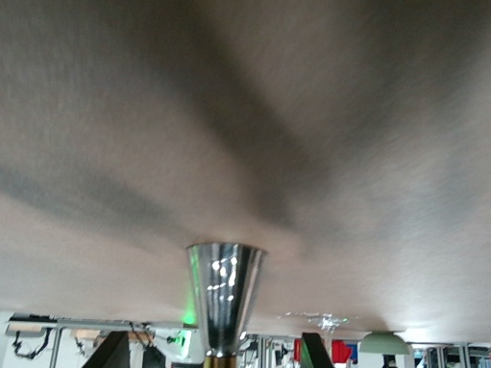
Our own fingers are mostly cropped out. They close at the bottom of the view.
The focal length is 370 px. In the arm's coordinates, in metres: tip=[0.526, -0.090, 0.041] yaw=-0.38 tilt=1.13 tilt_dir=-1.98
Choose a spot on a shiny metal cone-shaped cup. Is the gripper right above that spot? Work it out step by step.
Shiny metal cone-shaped cup: at (225, 268)
Going straight down, the gripper lands at: (214, 361)
Error right in the image ≈ 0.003 m
Error up in the image ≈ 0.011 m
Image right, in the arm's axes = (cos(yaw), sin(yaw)) = (cos(-0.38), sin(-0.38)) = (0.929, -0.371)
Image up, in the arm's axes = (-sin(yaw), cos(yaw)) = (0.371, 0.929)
Move = error right * image right + error up * image up = 0.003 * (0.929, -0.371) + 0.011 * (0.371, 0.929) = (0.007, 0.009) m
Goal = tip + move = (0.526, -0.090) + (0.007, 0.009) = (0.533, -0.081) m
Distance to move = sqrt(0.007^2 + 0.009^2) = 0.011 m
Lined up (within 0.02 m)? 0.011 < 0.02, so yes
